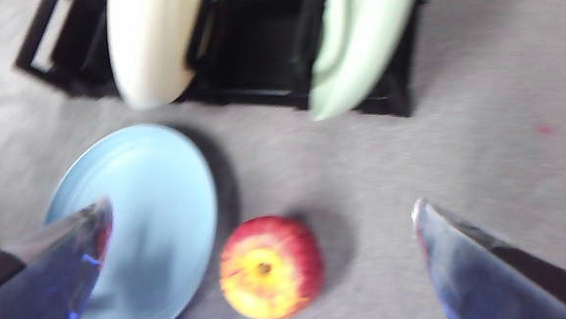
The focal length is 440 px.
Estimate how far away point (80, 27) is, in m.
0.48
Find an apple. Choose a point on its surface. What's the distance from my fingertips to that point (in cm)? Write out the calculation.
Where the fingertips would meet: at (266, 211), depth ≈ 13.4 cm
Apple: at (271, 259), depth ≈ 31.3 cm
Forward = object depth − fingertip depth = 31.3 − 13.4 = 17.9 cm
Right of the fingertips ≈ 0.3 cm
Down from the fingertips ≈ 6.9 cm
Distance = √(forward² + right² + down²) = √(17.9² + 0.3² + 6.9²) = 19.2 cm
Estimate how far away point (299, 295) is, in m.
0.30
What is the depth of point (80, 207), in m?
0.45
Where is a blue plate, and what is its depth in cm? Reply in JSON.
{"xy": [154, 176], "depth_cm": 42.9}
